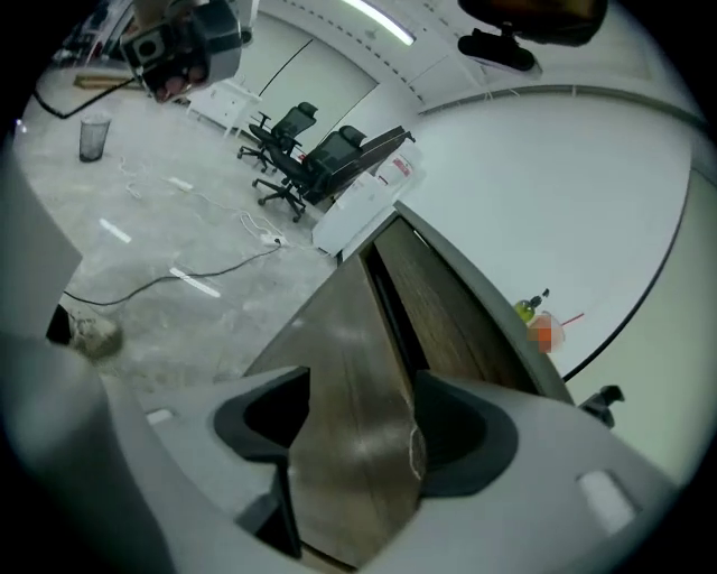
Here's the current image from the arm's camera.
* **measured depth of the point at (338, 234):** 61 inches.
* **more remote of the point at (506, 241) and the point at (512, 288):** The point at (506, 241).
* **deeper of the point at (319, 441) and the point at (353, 209):** The point at (353, 209).
* **real distance the point at (453, 318) to the point at (512, 288):** 23 inches.
